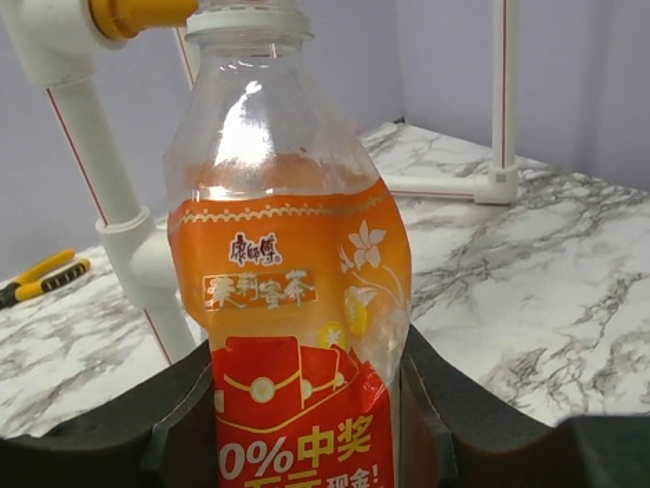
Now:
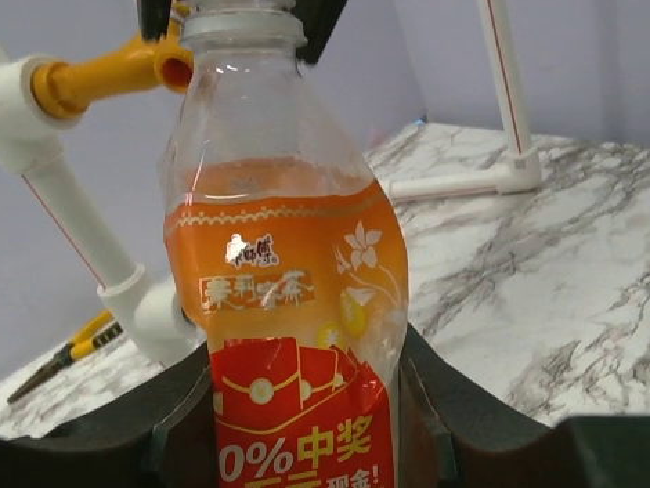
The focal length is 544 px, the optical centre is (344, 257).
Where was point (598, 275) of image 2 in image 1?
[564, 292]
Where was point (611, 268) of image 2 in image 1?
[577, 287]
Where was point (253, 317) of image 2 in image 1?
moved
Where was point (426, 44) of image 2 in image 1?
[419, 48]
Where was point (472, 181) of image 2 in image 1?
[450, 186]
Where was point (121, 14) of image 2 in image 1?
out of view
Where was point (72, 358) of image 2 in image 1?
[16, 299]
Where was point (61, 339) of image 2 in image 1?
[5, 277]
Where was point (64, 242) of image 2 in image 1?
[24, 176]
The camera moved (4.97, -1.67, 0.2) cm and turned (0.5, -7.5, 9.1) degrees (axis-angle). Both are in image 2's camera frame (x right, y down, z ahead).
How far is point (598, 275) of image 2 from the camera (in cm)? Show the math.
Same point in image 1: (564, 292)
Lens distortion: small
Corrected for the turn = (564, 292) rotated by (-0.5, 7.5, -9.1) degrees = (655, 256)
Disparity in x = 655 − 598 = 57 px
Pixels from centre = 655 − 344 = 311 px
Depth = (focal length × move right − pixels from centre × move ahead) ÷ disparity = (544 × 4.97 − 311 × 0.2) ÷ 57 = (2703.68 − 62.2) ÷ 57 = 2641.48 ÷ 57 = 46.3 cm
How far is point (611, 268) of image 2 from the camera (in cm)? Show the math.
Same point in image 1: (577, 287)
Lens distortion: small
Corrected for the turn = (577, 287) rotated by (-0.5, 7.5, -9.1) degrees = (669, 248)
Disparity in x = 669 − 611 = 58 px
Pixels from centre = 669 − 344 = 325 px
Depth = (focal length × move right − pixels from centre × move ahead) ÷ disparity = (544 × 4.97 − 325 × 0.2) ÷ 58 = (2703.68 − 65) ÷ 58 = 2638.68 ÷ 58 = 45.5 cm
